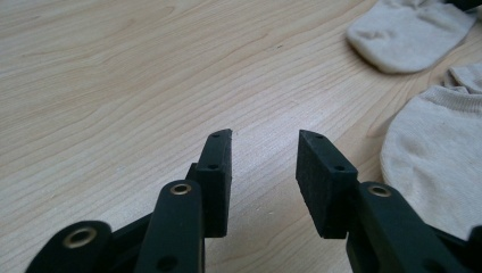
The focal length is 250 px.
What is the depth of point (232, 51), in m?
0.216
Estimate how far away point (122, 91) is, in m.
0.189
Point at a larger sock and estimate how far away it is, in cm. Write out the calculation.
Pixel: (408, 31)
Endpoints: (347, 36), (464, 36)
Size in pixels = 464 - 347 = 117 px
Actual size ≈ 10.9 cm
Distance = focal length · actual size / size in pixels = 250 · 10.9 / 117 = 23.3 cm
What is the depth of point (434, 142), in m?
0.161
